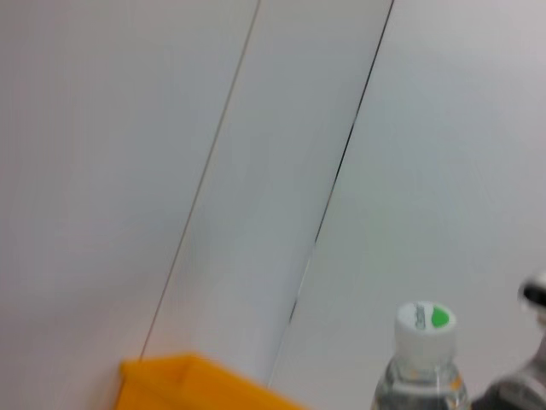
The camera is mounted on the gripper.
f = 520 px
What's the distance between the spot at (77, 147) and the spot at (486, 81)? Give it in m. 0.694
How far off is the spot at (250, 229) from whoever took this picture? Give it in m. 0.709
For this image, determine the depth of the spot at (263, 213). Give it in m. 0.728
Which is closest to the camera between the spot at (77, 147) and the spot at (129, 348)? spot at (77, 147)
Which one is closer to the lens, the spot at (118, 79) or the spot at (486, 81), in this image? spot at (118, 79)
